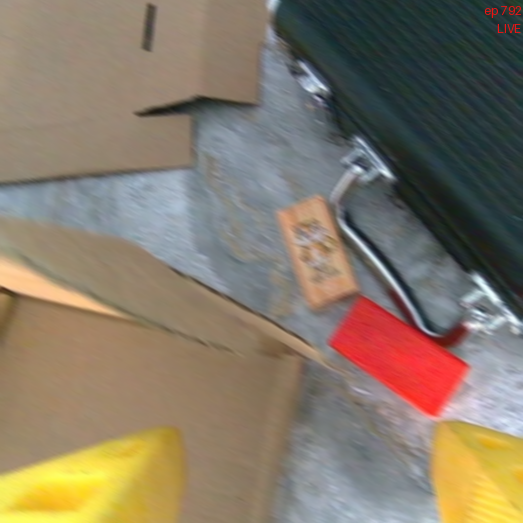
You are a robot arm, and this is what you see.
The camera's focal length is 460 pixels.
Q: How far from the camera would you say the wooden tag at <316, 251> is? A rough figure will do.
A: 25 centimetres
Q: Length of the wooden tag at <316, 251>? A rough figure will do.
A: 6 centimetres
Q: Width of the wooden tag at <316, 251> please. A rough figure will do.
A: 3 centimetres
